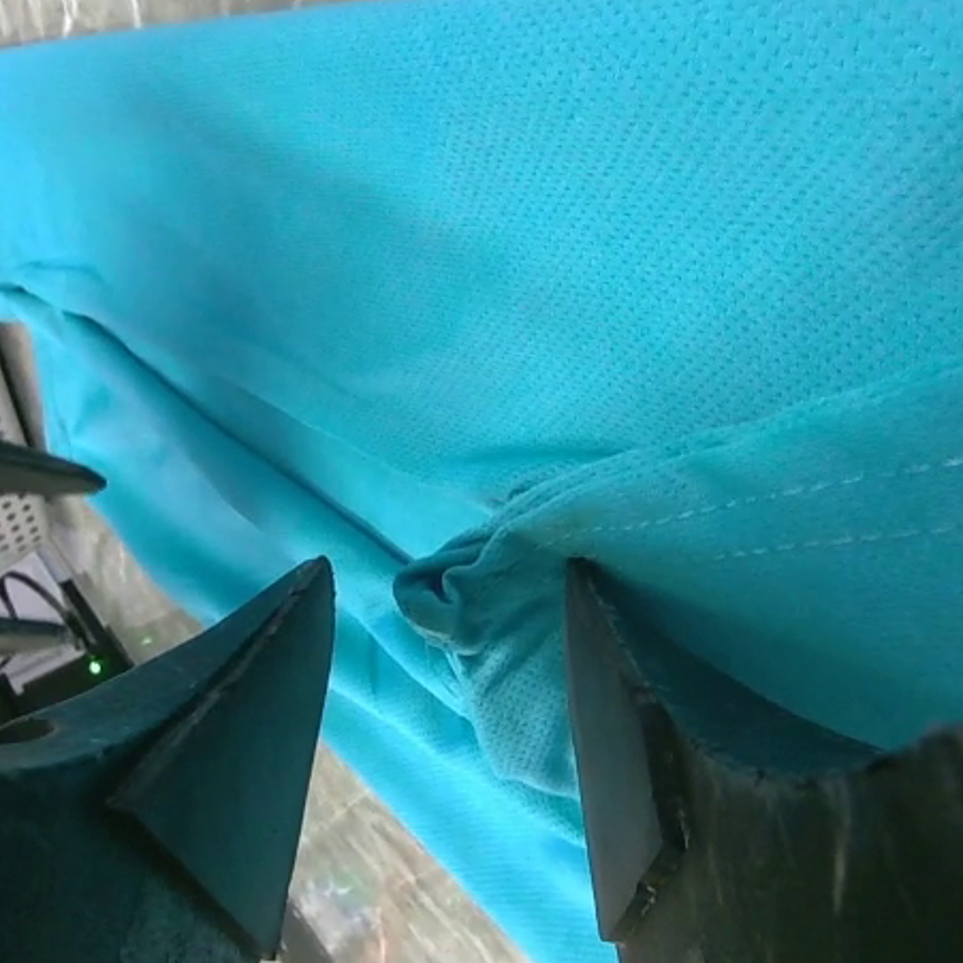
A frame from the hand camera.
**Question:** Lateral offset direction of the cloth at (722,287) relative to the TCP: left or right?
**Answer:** Pretty sure it's right.

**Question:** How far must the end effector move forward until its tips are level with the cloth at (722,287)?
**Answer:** About 0.3 in along the axis.

